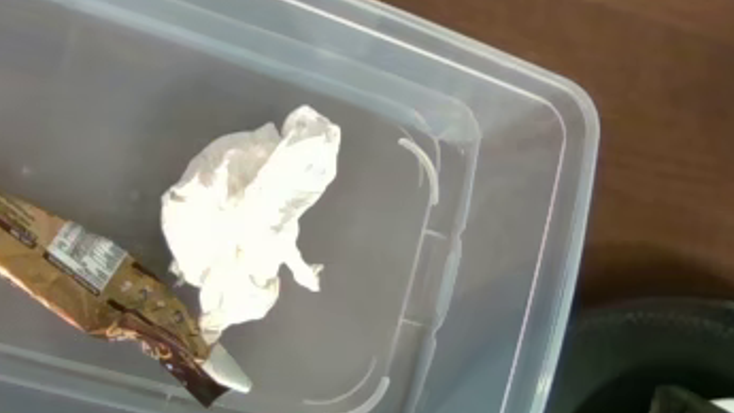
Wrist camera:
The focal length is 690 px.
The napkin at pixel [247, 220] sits 0.299 metres from the camera.
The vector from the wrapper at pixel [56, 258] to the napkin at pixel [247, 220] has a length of 0.084 metres.
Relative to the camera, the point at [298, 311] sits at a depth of 0.346 metres.
